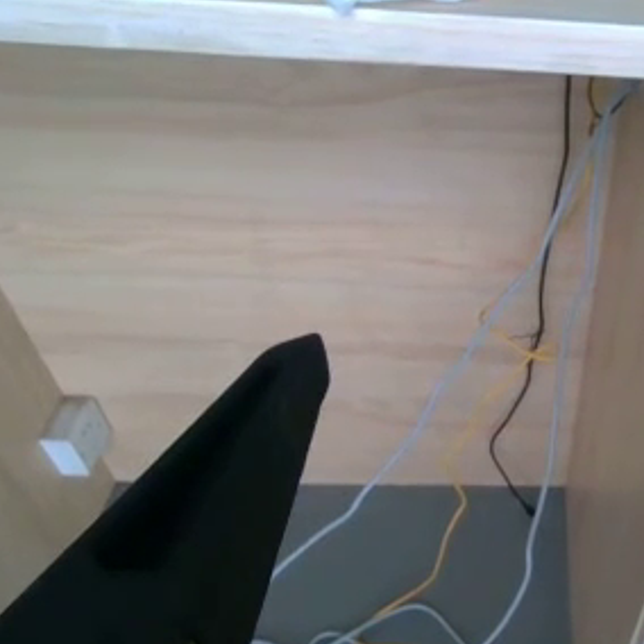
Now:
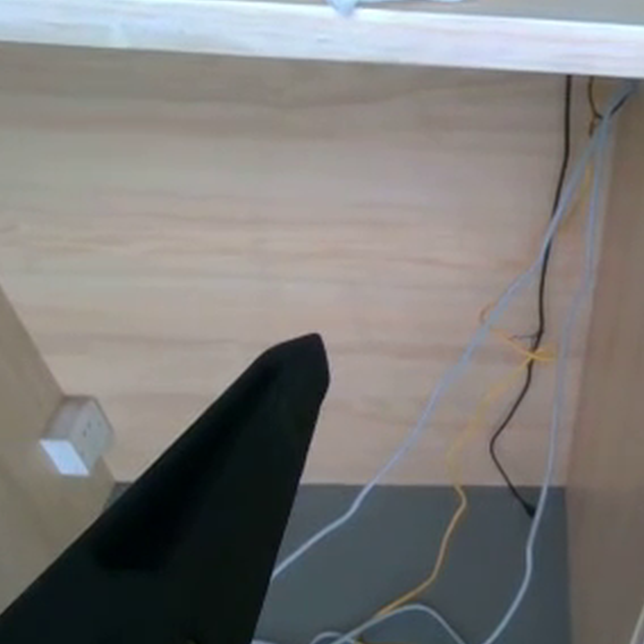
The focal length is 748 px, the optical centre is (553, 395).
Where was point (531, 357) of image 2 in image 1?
[531, 356]
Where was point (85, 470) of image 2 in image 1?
[84, 470]
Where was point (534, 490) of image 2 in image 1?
[533, 491]
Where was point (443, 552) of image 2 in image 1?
[443, 552]
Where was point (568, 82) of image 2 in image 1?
[567, 82]
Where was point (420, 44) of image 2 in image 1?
[418, 44]
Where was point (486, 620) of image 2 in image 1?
[486, 620]
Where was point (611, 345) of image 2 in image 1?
[610, 345]
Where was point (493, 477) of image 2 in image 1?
[492, 477]
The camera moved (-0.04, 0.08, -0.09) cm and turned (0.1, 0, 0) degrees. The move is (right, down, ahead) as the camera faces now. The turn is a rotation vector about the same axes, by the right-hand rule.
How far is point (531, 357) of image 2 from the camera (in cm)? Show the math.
In image 1: (531, 356)
Lens distortion: small
Without the rotation = (531, 356) rotated by (-0.1, 0, 0) degrees = (531, 357)
Parallax in x = 531 − 531 = 0 px, too small to triangulate
Estimated depth ≈ 97.4 cm
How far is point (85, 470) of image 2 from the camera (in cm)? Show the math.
In image 1: (84, 470)
Lens distortion: small
Without the rotation = (84, 470) rotated by (-0.1, 0, 0) degrees = (84, 471)
Parallax in x = 84 − 85 = -1 px, too small to triangulate
Estimated depth ≈ 103.0 cm
